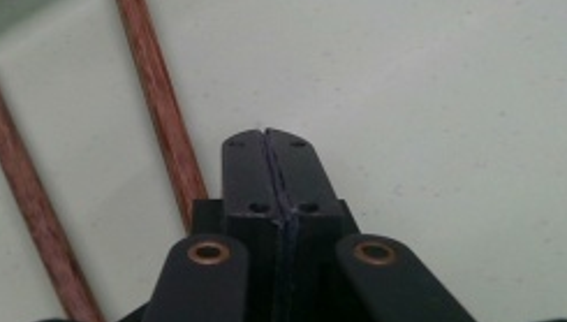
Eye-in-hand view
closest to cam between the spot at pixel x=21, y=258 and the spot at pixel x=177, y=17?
the spot at pixel x=21, y=258
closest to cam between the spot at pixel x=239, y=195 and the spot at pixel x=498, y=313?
the spot at pixel x=239, y=195
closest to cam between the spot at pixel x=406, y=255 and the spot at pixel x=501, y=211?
the spot at pixel x=406, y=255
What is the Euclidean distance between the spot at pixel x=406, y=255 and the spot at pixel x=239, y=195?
0.026 m
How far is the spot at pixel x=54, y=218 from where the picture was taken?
0.108 m
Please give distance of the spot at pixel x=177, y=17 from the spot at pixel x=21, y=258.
0.073 m
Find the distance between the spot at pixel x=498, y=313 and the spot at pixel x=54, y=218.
0.097 m
